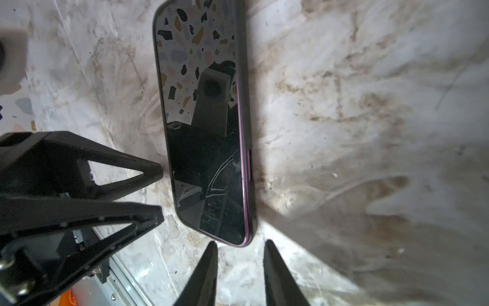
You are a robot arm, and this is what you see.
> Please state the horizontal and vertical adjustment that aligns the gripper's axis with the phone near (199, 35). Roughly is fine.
2 cm to the left / 10 cm up
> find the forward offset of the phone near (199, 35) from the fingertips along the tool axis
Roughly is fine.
6 cm
